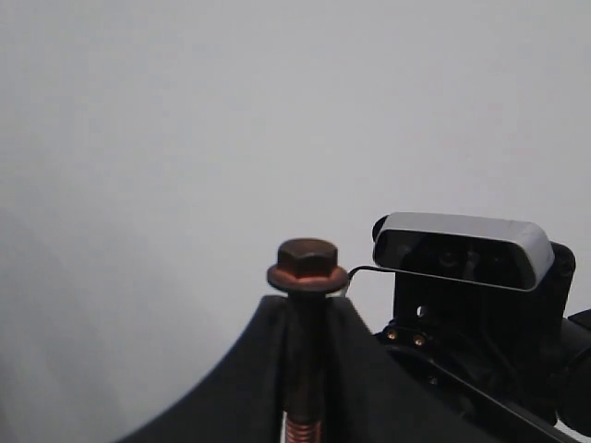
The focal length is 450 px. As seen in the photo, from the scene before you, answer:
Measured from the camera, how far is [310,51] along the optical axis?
0.704 meters

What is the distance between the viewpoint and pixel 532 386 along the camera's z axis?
227 millimetres

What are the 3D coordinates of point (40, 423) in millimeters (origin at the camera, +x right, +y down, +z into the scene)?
(-582, 504, 1044)

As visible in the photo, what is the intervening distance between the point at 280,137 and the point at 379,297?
0.315 meters

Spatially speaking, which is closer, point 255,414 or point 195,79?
point 255,414

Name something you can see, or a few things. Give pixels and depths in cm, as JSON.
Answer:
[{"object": "bolt", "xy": [308, 267], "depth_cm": 11.0}]

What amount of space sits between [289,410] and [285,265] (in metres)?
0.036

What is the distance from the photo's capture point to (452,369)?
0.195 meters

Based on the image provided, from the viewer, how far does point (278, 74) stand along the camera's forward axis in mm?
727

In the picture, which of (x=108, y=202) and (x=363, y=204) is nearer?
(x=363, y=204)

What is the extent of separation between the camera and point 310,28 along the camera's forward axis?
69.8 cm

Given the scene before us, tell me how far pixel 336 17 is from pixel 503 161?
0.322 metres

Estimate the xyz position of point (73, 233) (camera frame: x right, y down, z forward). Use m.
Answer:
(-0.452, 0.066, 0.933)

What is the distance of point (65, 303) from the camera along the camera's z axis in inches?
38.24

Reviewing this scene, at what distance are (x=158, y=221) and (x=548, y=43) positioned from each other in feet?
2.265

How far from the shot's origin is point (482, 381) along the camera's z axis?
0.660ft

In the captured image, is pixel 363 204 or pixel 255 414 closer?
pixel 255 414

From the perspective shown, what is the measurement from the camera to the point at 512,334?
0.712 ft
